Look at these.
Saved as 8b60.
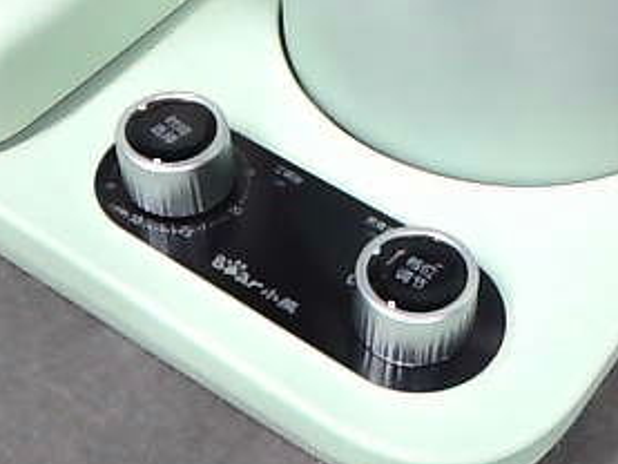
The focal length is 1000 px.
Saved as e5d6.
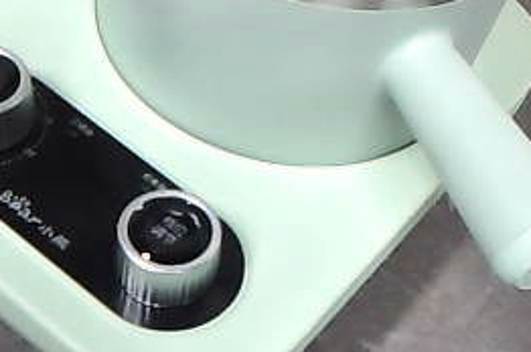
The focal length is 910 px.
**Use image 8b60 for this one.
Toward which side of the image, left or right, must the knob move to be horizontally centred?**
left

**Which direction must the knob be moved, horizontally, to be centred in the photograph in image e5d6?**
right

